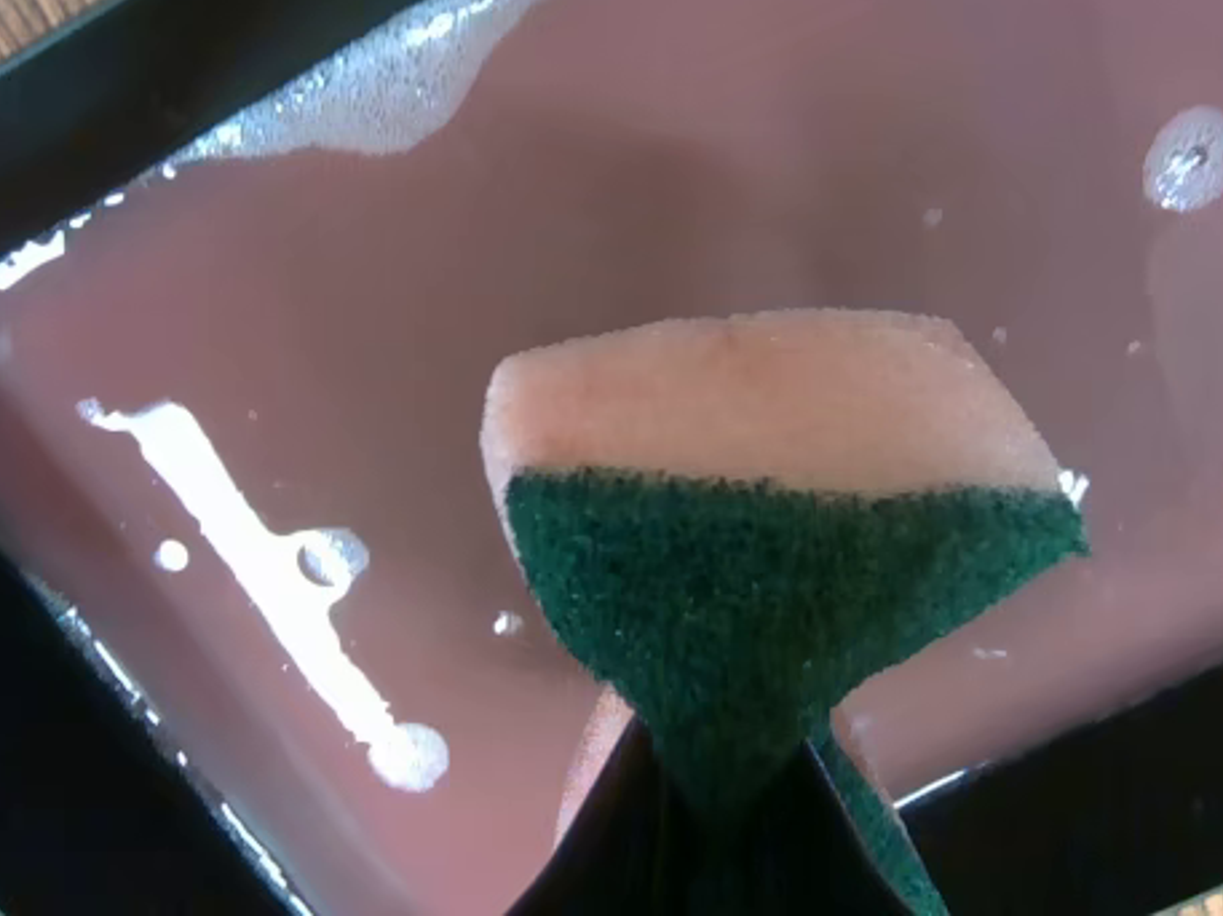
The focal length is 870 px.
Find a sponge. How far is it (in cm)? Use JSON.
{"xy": [774, 472], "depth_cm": 7.6}
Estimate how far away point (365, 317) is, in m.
0.147
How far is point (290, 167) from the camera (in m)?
0.140
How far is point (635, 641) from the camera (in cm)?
7.5
